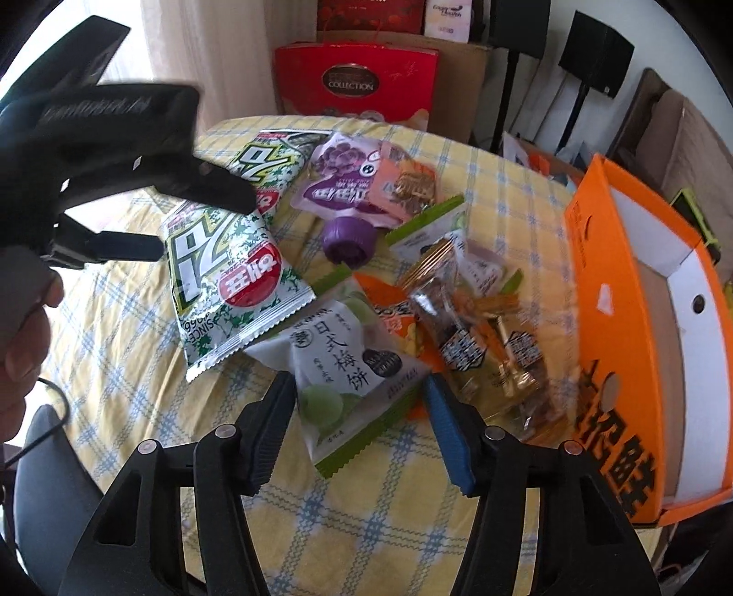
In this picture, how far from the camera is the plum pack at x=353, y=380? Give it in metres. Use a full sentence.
The camera is separated from the plum pack at x=353, y=380 by 0.107 metres.
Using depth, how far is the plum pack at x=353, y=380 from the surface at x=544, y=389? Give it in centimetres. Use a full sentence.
In the real scene, the plum pack at x=353, y=380 and the surface at x=544, y=389 are separated by 9.3 centimetres, point to point.
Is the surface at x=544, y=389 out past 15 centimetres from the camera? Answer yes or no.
no
